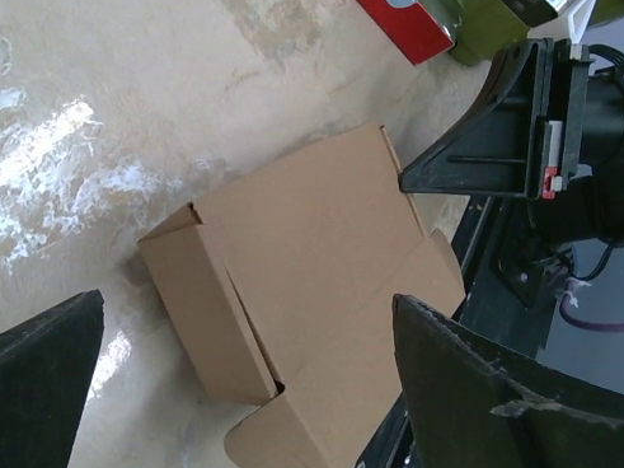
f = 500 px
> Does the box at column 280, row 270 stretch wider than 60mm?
yes
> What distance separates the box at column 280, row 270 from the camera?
240mm
